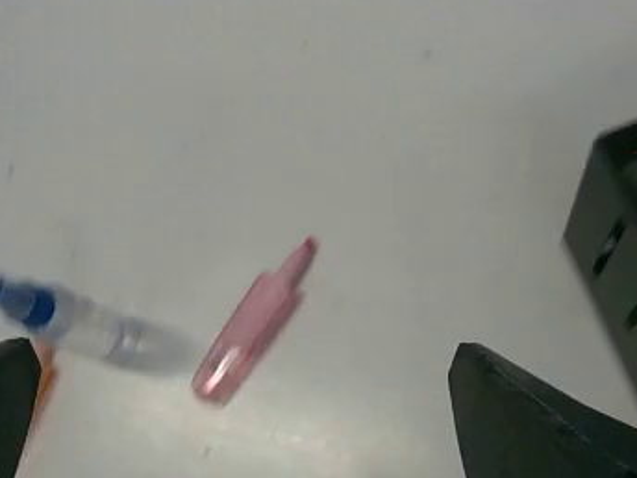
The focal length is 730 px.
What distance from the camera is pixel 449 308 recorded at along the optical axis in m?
0.41

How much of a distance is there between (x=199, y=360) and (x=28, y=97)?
244 mm

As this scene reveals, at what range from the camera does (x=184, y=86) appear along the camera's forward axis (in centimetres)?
49.8

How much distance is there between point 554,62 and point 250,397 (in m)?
0.27

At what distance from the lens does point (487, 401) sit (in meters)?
0.13

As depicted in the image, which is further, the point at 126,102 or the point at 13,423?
the point at 126,102

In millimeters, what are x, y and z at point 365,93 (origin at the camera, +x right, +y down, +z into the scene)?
(29, -92, 467)

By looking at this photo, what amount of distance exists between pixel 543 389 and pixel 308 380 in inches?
12.02

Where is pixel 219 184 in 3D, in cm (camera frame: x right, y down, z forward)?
(-6.4, -3.5, 46.8)

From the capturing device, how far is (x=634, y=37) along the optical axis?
1.457ft

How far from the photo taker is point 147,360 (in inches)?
17.23

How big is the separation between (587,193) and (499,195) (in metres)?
0.10

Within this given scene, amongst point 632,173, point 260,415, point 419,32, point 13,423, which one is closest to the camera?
point 13,423

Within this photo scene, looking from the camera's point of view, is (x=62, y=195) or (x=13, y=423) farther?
(x=62, y=195)

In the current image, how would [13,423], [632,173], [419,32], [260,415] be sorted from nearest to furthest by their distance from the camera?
[13,423] < [632,173] < [260,415] < [419,32]

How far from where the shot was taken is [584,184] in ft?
1.10

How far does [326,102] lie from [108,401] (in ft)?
0.76

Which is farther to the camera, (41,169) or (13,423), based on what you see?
(41,169)

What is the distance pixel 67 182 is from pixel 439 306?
0.26 m

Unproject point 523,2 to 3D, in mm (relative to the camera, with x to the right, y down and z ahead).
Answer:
(126, -147, 466)

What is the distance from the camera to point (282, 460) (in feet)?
1.32

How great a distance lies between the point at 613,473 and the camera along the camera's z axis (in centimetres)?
8.4

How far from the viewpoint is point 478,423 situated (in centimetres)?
13.4
